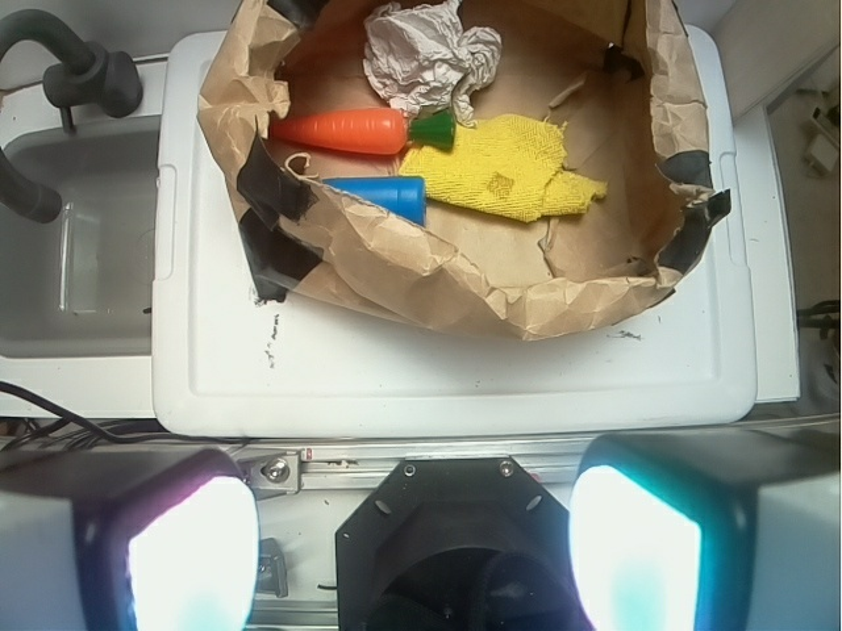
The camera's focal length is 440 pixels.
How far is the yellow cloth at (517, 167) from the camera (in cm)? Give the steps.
Actual size: about 12.4 cm
Opposite edges: (424, 146), (605, 188)
Size in pixels = sqrt((605 - 424)^2 + (188 - 146)^2) = 186 px
Depth = focal length * actual size / size in pixels = 440 * 12.4 / 186 = 29.3 cm
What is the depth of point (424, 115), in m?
0.28
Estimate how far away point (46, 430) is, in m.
0.30
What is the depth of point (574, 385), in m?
0.28
